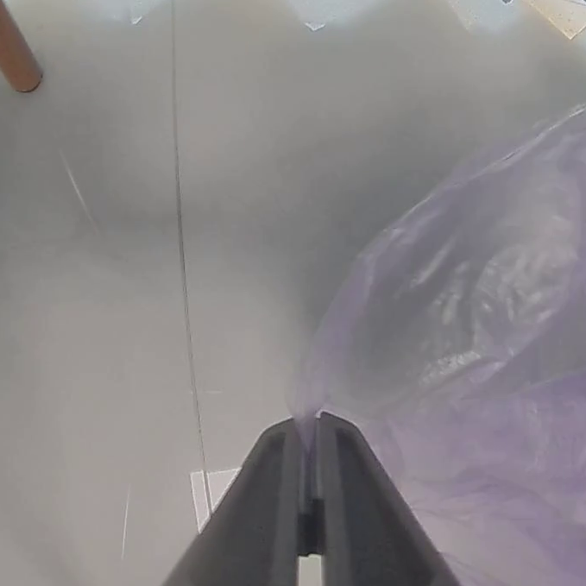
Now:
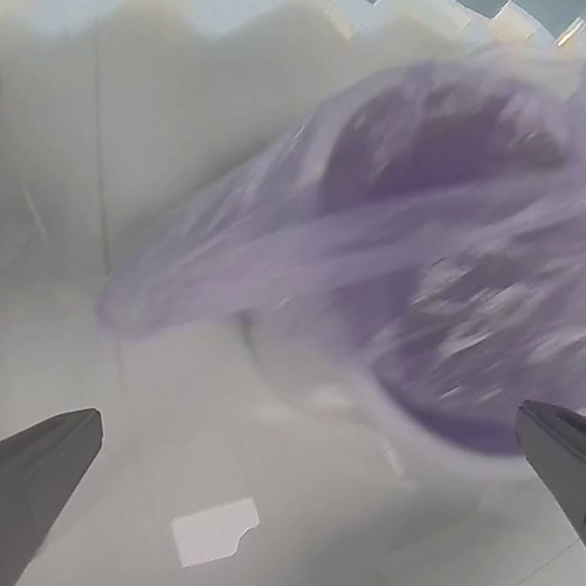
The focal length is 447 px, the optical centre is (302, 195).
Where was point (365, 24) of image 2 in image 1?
[490, 18]
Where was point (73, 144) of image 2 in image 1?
[141, 172]
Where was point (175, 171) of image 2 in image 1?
[273, 215]
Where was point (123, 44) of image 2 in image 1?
[206, 34]
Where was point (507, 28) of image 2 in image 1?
out of view
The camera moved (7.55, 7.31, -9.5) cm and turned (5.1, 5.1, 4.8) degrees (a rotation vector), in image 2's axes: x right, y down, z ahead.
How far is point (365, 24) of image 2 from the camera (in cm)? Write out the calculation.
Match in image 1: (490, 18)
Lens distortion: too large to triangulate
Depth by eye ≈ 62.6 cm
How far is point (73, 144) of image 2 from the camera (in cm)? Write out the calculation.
Match in image 1: (141, 172)
Lens distortion: too large to triangulate
Depth by eye ≈ 40.9 cm
